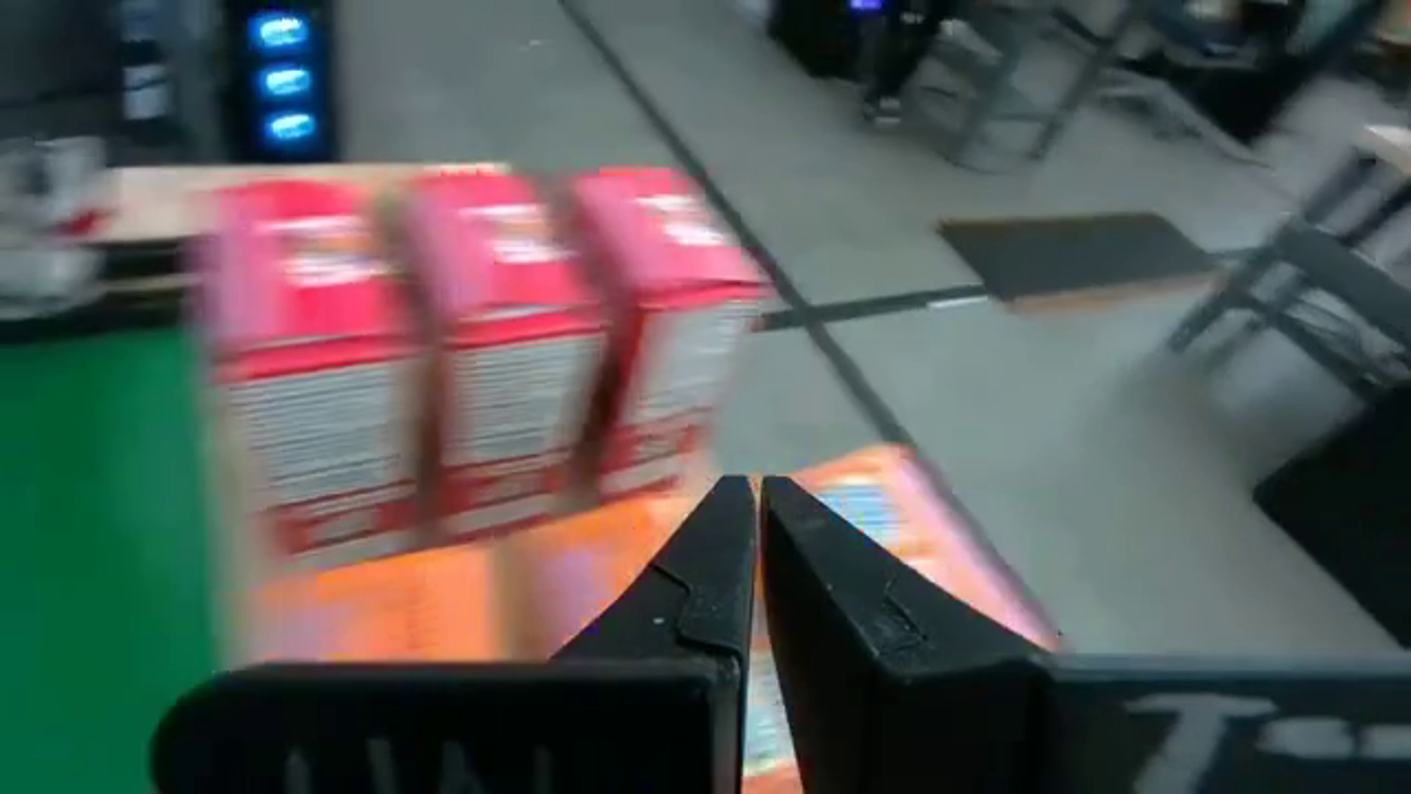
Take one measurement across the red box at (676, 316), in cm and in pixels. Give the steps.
Physical size: about 11.2 cm
Edge pixels: (662, 168), (689, 454)
Size in pixels = sqrt((689 - 662)^2 + (454 - 168)^2) = 287 px
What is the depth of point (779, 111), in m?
2.89
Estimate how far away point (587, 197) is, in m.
0.25
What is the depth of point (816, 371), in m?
1.85
